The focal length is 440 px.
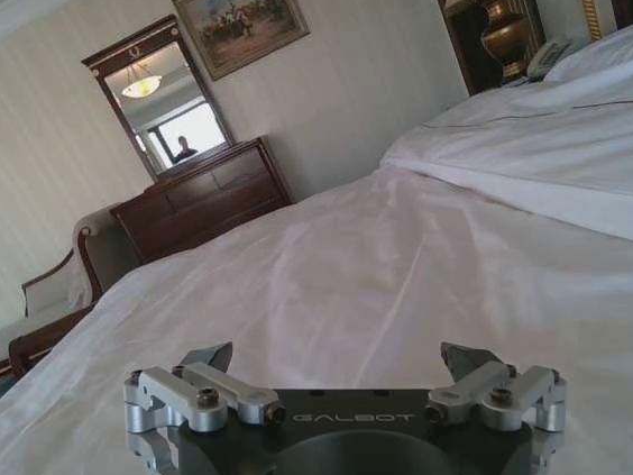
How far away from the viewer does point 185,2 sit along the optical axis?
3168 millimetres

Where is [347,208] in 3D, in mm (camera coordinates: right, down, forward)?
(73, -68, 1037)

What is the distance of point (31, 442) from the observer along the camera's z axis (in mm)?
588

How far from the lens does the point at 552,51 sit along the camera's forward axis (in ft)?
5.952

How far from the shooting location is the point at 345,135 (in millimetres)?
3444

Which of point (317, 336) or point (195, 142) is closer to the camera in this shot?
point (317, 336)

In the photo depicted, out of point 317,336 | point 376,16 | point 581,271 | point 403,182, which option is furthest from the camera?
point 376,16

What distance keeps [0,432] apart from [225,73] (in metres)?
3.013

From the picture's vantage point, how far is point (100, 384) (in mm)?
698

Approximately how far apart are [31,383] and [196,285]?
391 mm

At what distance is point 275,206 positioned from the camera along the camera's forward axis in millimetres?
3077

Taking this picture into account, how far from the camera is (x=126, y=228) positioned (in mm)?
3072

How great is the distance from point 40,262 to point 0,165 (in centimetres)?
80.4

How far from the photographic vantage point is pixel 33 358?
65.66 inches

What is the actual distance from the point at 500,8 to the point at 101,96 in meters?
2.754

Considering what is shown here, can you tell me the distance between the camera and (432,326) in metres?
0.464

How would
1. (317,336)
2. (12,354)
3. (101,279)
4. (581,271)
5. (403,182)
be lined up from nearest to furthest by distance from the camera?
1. (581,271)
2. (317,336)
3. (403,182)
4. (12,354)
5. (101,279)

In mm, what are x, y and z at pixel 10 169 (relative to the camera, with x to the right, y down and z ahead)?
(-2368, -531, 3403)

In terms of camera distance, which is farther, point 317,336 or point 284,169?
point 284,169

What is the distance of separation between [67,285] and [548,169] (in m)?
3.696

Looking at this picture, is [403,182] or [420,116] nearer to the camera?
[403,182]

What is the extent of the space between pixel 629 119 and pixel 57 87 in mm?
3703

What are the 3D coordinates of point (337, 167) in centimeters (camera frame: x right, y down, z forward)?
(16.5, -54.7, 350.3)
